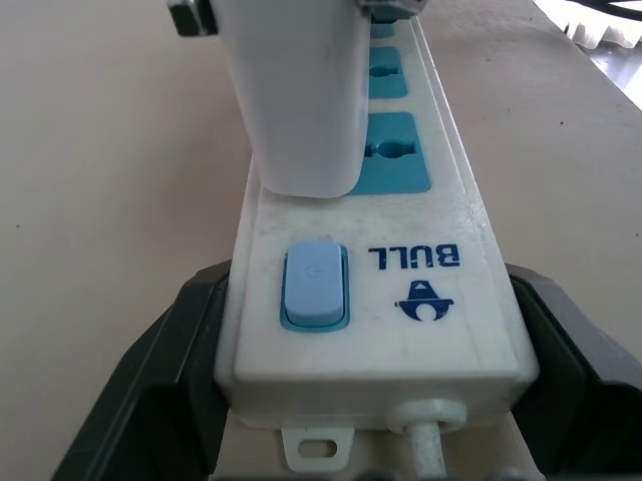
- A scan reads the image's pixels row by row starting from the top. Which does it reach first, the charger or the blue switch?
- The charger.
- Compared with the blue switch, does the charger have more room between it and the photo's top edge?
- No.
